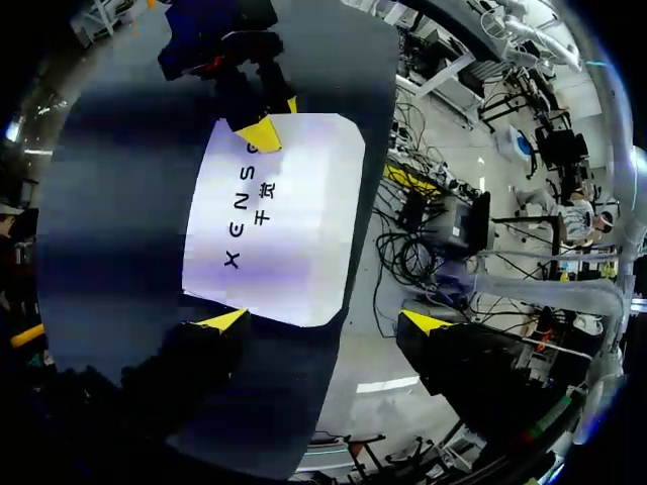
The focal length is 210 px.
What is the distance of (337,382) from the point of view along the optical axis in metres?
1.068

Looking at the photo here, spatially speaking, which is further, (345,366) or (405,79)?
(405,79)

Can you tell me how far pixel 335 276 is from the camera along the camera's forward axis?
187mm

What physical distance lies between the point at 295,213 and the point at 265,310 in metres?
0.091

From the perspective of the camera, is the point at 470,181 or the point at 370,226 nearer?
the point at 370,226

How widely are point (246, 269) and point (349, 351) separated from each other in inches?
43.58

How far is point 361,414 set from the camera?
1.123m

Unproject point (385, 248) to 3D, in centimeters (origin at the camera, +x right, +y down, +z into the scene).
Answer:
(29.8, 5.3, 102.3)

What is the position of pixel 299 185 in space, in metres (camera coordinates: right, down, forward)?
(-0.022, -0.044, 0.177)

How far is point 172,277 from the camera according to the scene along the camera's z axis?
0.710ft

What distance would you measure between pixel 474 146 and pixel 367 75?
1.758m

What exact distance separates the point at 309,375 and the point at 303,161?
280 millimetres

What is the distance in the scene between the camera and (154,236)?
8.26 inches

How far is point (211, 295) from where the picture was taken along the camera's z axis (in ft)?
0.619

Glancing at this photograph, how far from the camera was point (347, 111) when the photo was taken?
0.277 meters

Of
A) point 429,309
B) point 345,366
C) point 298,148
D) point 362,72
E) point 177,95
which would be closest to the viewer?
point 298,148

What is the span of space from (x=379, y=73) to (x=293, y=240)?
0.347 m

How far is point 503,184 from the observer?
1.555 metres

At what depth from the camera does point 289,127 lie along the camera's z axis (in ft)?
0.592

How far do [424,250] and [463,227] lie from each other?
0.837 feet

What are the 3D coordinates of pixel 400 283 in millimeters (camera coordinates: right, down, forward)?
(392, 240, 1042)

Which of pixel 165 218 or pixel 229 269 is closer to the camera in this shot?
pixel 229 269

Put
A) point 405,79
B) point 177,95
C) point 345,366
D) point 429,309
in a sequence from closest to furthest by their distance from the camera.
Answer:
point 177,95 < point 429,309 < point 345,366 < point 405,79
